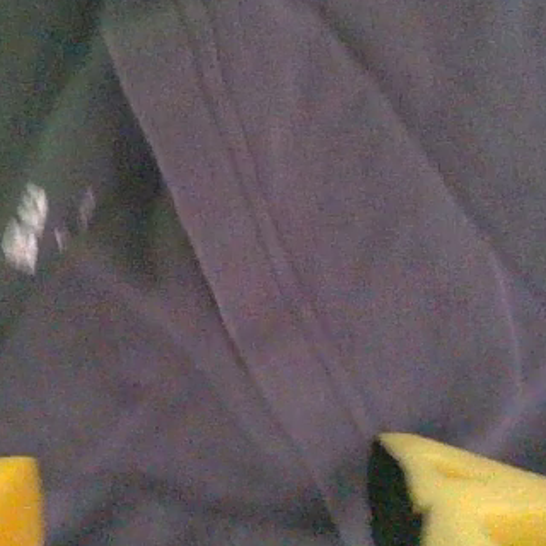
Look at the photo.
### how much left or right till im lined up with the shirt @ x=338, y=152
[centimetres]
right: 3.8 cm

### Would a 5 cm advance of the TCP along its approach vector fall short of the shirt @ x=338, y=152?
yes

